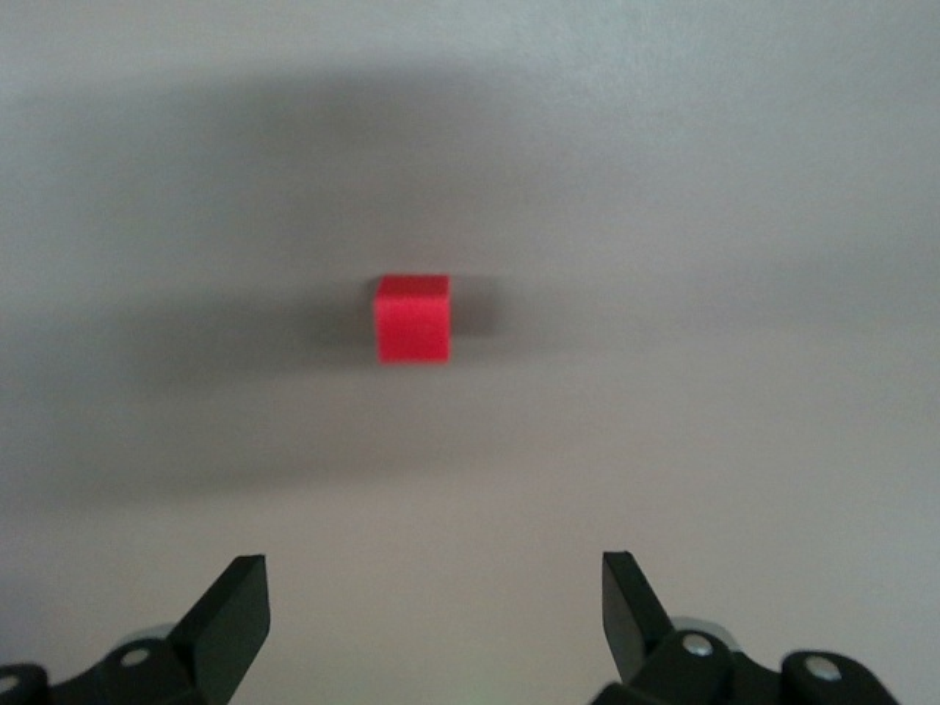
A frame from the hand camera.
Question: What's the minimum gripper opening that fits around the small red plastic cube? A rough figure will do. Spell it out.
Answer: Four centimetres.

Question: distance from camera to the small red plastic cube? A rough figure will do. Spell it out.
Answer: Twenty-seven centimetres.

